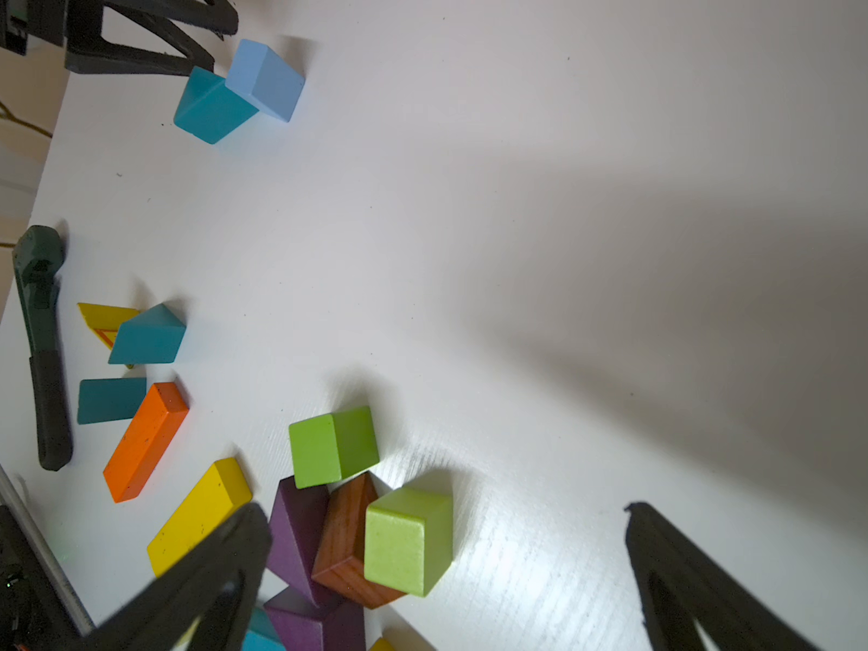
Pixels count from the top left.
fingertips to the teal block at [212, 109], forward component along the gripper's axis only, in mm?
216 mm

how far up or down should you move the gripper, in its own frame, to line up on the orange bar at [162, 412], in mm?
down: 76 mm

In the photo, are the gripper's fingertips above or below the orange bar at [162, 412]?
below

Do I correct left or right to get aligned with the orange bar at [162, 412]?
left

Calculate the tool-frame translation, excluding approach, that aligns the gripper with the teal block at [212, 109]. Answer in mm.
left: 153 mm, up: 97 mm

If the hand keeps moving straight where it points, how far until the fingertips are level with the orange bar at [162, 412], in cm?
13.4 cm

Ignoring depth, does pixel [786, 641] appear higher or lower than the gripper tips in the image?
lower

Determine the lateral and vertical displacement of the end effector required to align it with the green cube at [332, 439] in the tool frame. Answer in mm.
left: 49 mm, down: 35 mm

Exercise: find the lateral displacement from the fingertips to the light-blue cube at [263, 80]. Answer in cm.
left: 10.6 cm

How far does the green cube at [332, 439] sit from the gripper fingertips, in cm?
9.0 cm

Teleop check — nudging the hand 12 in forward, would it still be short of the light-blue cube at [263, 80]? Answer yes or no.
no

